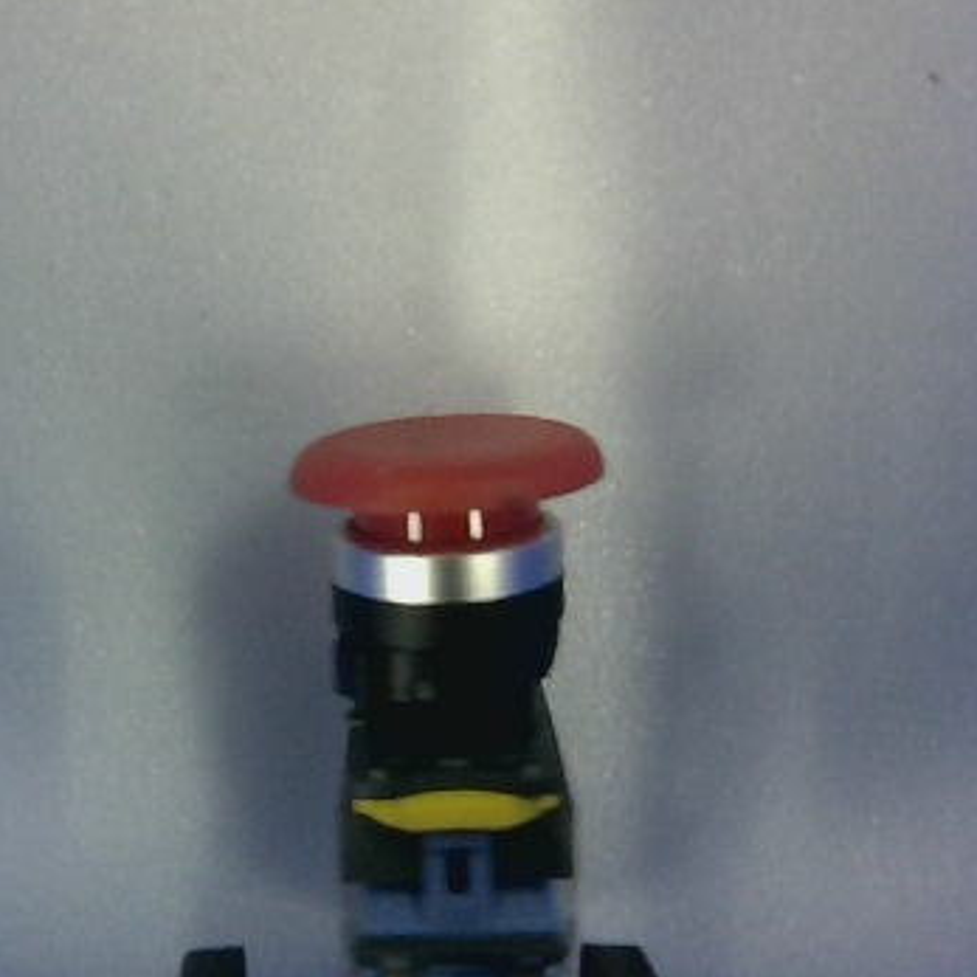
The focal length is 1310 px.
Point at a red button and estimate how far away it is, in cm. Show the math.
Position in the image: (432, 482)
Edges: (291, 482), (589, 482)
Span in the image = 589 - 291 = 298 px
True span: about 3.7 cm
Distance = focal length * true span / span in the image = 1310 * 3.7 / 298 = 16.3 cm
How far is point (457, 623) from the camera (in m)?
0.155
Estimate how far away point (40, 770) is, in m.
0.198
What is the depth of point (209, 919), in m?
0.203
